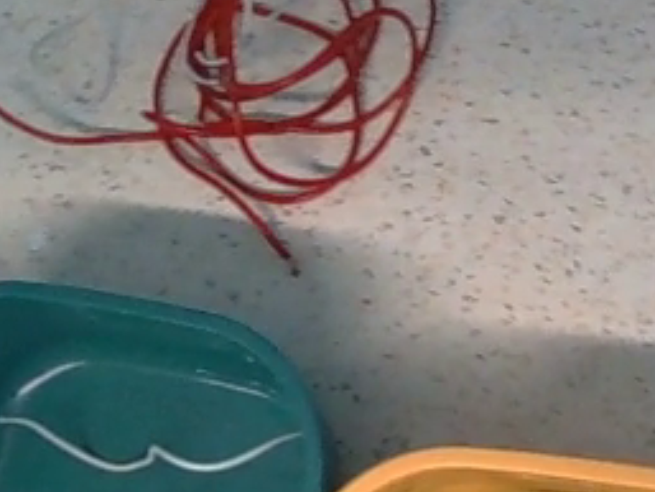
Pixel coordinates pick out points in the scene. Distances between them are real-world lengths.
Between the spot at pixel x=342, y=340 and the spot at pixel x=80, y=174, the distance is 13.7 centimetres.
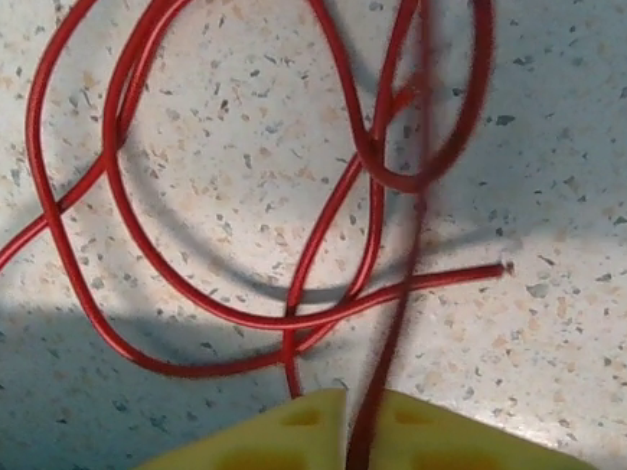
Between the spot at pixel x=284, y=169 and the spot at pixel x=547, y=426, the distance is 8.7 centimetres.
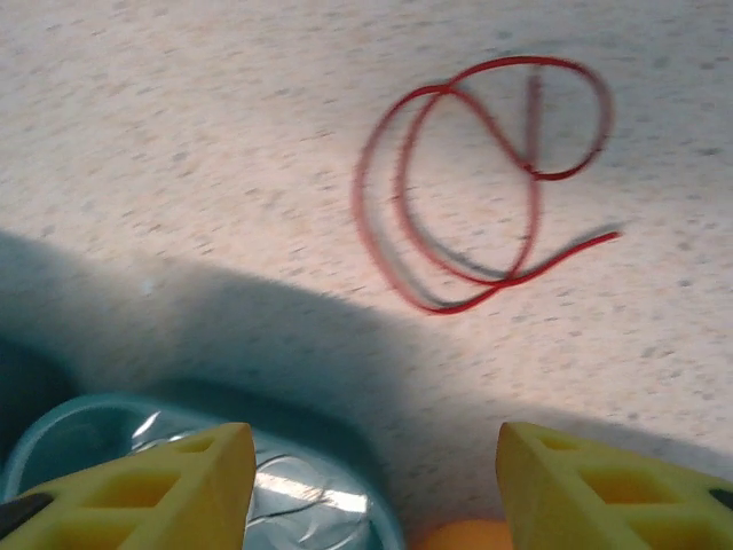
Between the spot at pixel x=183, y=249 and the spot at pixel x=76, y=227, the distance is 6.2 centimetres.
